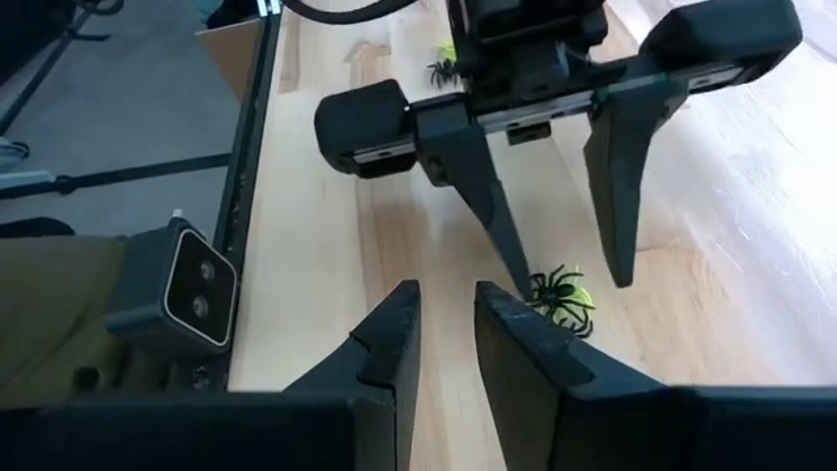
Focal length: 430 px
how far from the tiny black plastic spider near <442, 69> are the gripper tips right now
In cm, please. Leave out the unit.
24.3
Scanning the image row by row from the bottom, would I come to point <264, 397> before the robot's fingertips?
yes
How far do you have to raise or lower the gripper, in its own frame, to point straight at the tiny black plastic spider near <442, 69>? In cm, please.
up by 5.9
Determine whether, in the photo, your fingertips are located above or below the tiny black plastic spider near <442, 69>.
below
